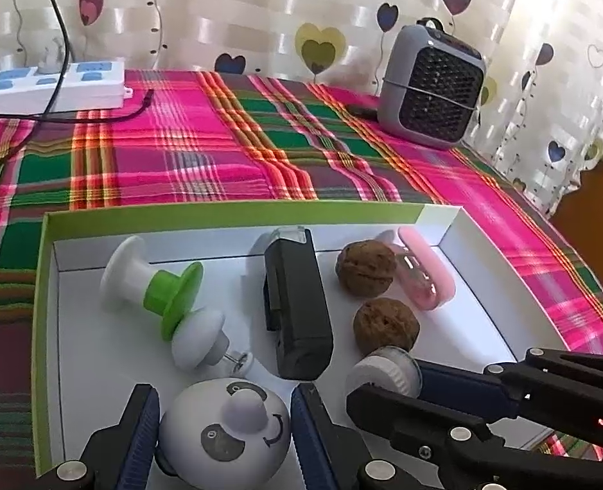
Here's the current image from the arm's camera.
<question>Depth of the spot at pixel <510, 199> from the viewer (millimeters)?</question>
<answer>416 millimeters</answer>
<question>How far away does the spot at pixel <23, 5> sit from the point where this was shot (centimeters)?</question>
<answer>32.2 centimeters</answer>
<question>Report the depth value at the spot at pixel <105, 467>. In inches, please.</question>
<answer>2.6 inches</answer>
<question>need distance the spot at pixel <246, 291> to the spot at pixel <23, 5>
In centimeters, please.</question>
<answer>45.4 centimeters</answer>
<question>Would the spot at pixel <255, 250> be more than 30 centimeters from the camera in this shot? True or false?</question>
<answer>false</answer>
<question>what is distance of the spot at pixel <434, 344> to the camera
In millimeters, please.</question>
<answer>195 millimeters</answer>
